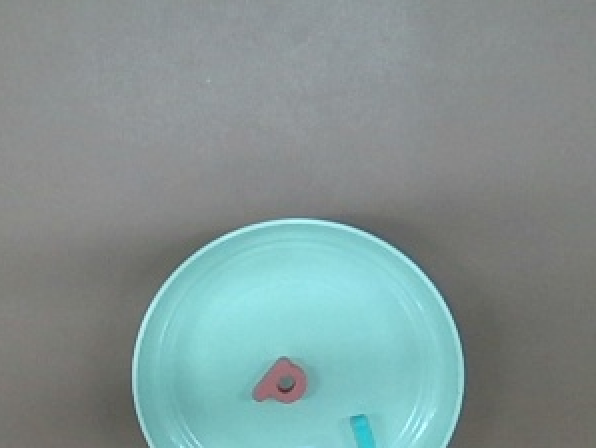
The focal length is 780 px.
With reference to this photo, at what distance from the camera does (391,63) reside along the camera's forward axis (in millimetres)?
466

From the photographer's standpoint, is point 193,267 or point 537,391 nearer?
point 193,267

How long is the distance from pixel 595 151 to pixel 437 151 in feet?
0.29

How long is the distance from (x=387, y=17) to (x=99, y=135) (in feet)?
0.59

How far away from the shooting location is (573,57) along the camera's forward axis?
468 mm

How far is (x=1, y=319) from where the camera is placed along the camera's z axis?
1.563 feet

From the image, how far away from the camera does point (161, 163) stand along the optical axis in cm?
46.8

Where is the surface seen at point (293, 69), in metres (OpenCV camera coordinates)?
(-0.004, -0.088, 0.465)

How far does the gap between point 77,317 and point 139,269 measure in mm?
51

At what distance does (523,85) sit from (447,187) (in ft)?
0.23

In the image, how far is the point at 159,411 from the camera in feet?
1.54

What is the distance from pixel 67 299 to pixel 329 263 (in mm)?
165

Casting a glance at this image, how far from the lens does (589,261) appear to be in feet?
1.58

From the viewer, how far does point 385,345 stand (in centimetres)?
48.0

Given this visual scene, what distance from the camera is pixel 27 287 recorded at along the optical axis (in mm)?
475

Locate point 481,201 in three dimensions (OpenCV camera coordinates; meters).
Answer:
(0.107, -0.012, 0.476)

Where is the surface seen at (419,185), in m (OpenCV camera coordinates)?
(0.070, -0.022, 0.474)

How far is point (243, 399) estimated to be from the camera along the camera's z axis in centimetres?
48.1

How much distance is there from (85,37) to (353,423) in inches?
11.20
